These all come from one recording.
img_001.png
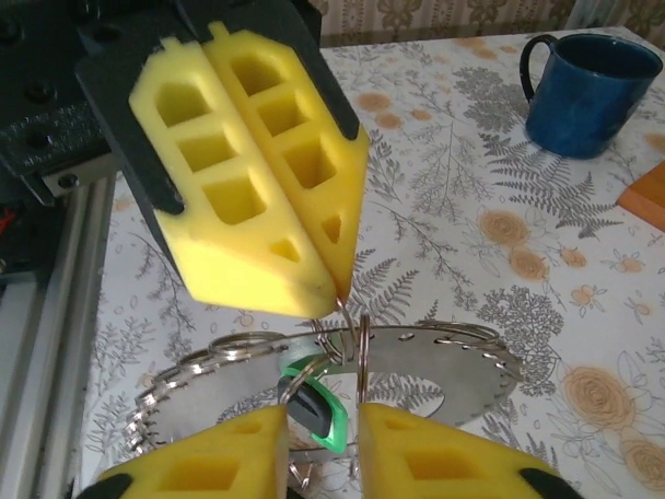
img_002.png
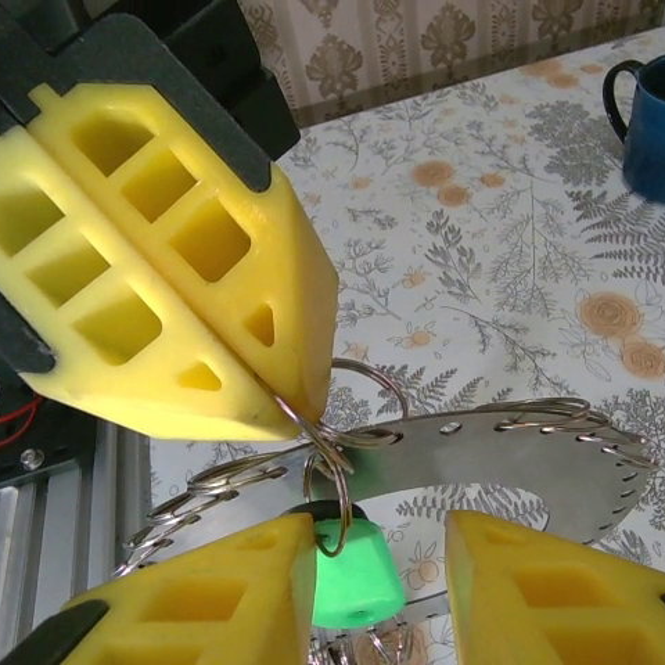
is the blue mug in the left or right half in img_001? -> right
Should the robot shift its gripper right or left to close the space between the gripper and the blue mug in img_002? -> right
